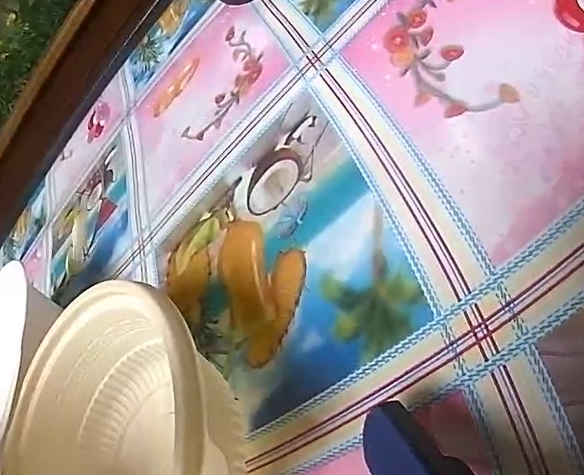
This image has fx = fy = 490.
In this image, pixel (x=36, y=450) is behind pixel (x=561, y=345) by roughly 9 cm.
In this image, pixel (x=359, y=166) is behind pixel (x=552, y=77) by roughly 5 cm.
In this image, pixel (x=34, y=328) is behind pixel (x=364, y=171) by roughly 4 cm.
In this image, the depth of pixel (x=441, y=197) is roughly 15 cm.
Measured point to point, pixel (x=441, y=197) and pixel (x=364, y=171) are 4 cm apart.
